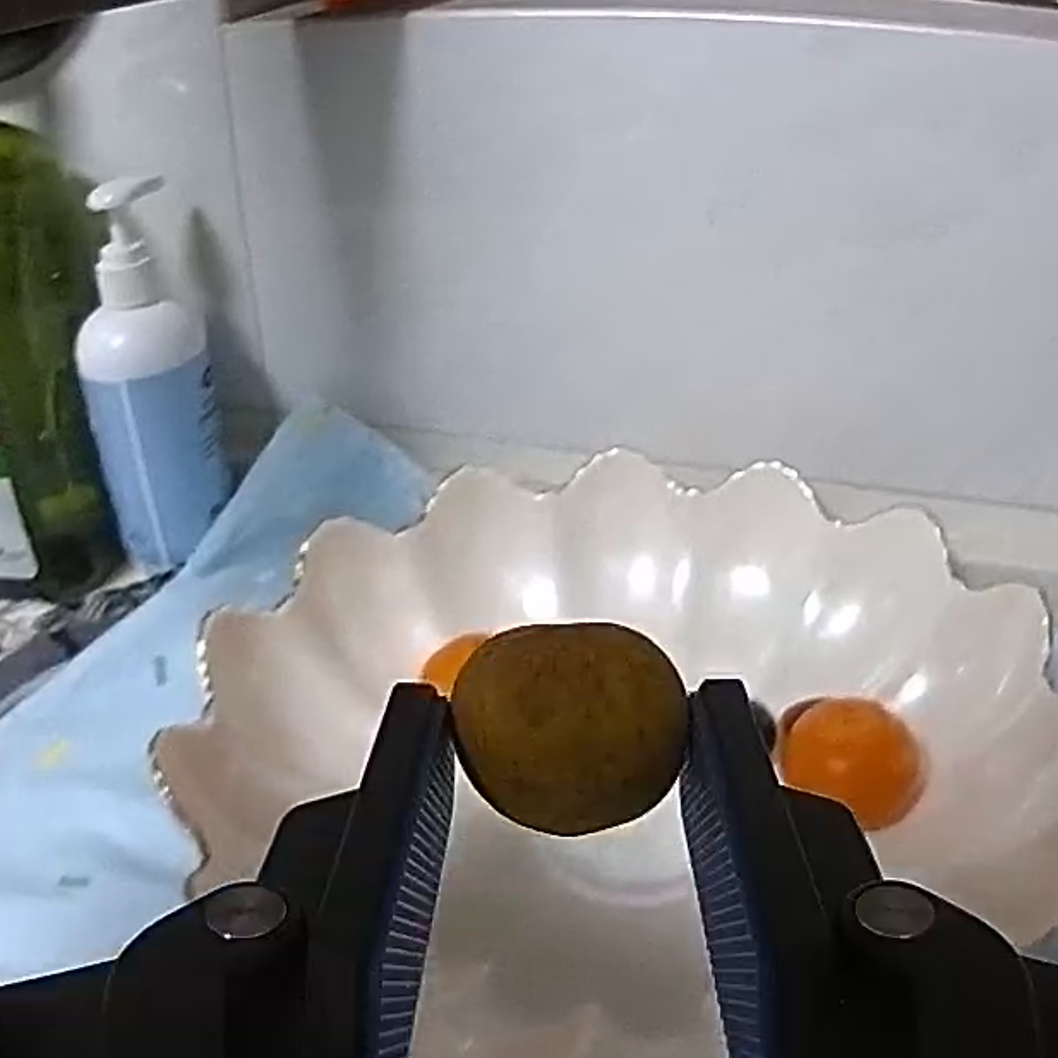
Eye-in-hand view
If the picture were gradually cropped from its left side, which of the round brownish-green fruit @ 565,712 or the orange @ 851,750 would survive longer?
the orange
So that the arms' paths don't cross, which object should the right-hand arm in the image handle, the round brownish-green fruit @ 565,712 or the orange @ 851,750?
the orange
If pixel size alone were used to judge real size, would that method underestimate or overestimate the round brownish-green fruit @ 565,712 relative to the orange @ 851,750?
overestimate
